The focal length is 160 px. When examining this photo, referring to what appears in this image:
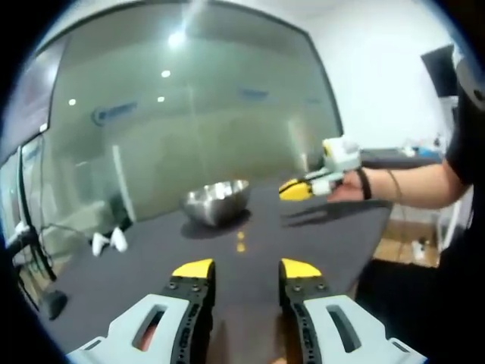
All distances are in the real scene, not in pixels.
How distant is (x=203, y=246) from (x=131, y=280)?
0.581 ft

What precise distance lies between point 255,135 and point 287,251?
755 mm

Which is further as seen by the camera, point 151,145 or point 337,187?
point 151,145

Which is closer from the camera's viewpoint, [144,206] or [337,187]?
[337,187]

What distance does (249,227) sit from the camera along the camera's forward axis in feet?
1.22

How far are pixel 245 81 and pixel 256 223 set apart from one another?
84.8 centimetres

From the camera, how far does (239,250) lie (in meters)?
0.28

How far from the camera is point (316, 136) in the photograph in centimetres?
116.2

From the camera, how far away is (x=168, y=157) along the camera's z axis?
668 mm

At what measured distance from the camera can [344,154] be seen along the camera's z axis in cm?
27.3

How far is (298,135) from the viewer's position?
105.5 centimetres

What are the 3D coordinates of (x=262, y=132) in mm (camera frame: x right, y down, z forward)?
(82, -305, 907)

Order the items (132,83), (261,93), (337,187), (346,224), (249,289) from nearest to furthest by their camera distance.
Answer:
1. (249,289)
2. (346,224)
3. (337,187)
4. (132,83)
5. (261,93)

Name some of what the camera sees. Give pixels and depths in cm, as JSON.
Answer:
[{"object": "dark table", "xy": [152, 265], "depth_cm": 25.8}, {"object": "stainless steel bowl", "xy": [217, 201], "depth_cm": 33.6}]

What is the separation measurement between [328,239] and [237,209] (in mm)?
219

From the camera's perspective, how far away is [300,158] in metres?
1.07

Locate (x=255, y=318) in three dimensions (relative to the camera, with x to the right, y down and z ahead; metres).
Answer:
(0.008, 0.147, 0.132)

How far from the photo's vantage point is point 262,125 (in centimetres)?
90.4
